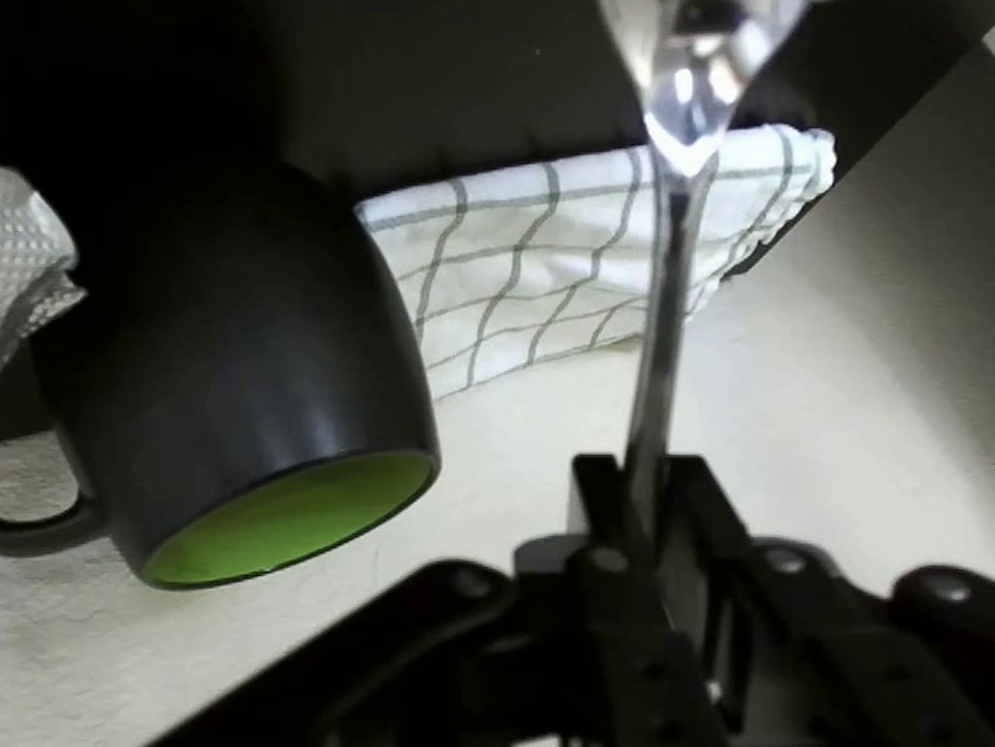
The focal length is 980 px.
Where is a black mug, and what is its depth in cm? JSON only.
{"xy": [228, 364], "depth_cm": 23.5}
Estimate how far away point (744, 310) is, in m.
0.57
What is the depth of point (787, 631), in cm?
10.9
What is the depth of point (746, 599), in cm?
12.2
